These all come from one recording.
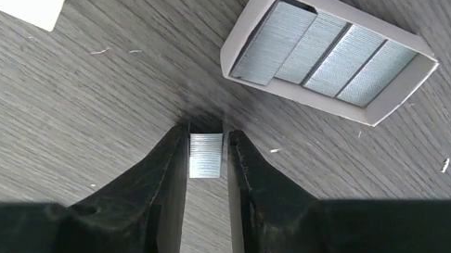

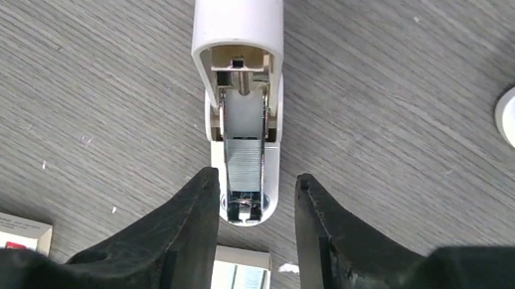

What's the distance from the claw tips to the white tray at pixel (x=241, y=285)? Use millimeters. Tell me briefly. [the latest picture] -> About 67 mm straight-line.
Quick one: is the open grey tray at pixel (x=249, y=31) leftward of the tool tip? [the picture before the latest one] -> No
